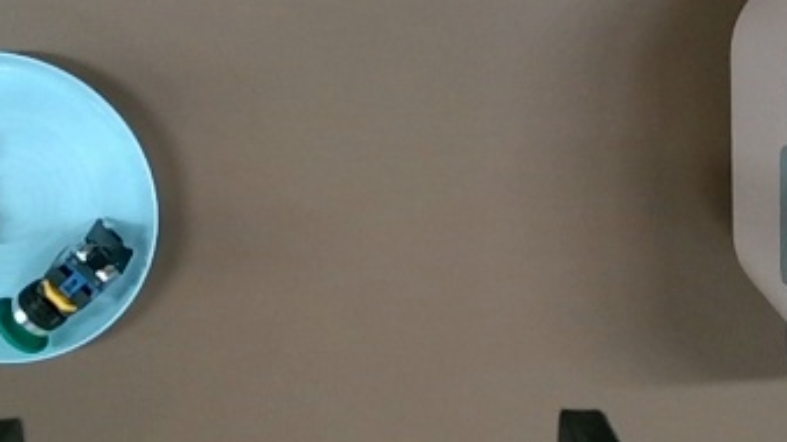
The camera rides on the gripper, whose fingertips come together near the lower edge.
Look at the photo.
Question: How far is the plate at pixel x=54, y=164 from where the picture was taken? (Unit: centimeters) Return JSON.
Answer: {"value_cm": 52.4}

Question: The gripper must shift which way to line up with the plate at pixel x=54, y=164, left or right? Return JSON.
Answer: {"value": "left"}

